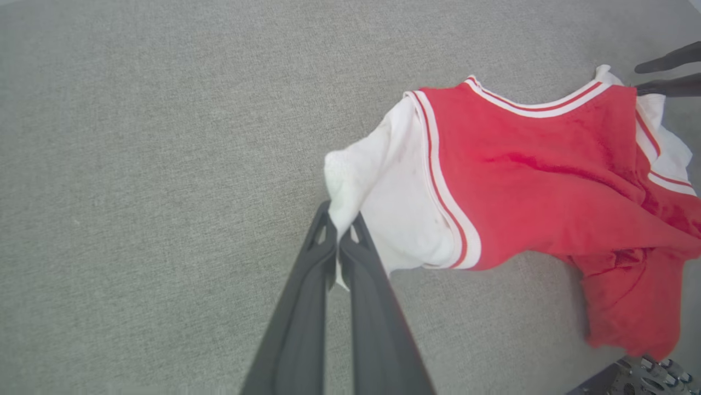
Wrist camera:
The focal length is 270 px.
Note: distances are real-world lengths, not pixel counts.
Operator: What's the length of the vector from the spot at pixel <467, 158> to the spot at pixel <102, 186>?
Robot: About 274 millimetres apart.
Operator: What's the length of the vector from the spot at pixel <199, 81> to the spot at pixel <526, 371>?
Robot: About 346 millimetres apart.
Operator: What's the length of the vector from the spot at pixel <248, 128> to the spot at pixel <189, 24>?
Robot: About 130 millimetres apart.
Operator: So how far away from us is the spot at pixel <189, 24> in this picture?
Robot: Depth: 242 millimetres.
Operator: please estimate depth for the spot at pixel <84, 377>
Robot: Depth: 156 millimetres.
Operator: Quick one: depth of the spot at pixel <102, 186>?
Robot: 187 millimetres.
Operator: Depth estimate for the spot at pixel <526, 371>, please.
Robot: Maybe 194 millimetres.
Operator: does the spot at pixel <248, 128> sit further than 120 millimetres away from the lens
Robot: yes
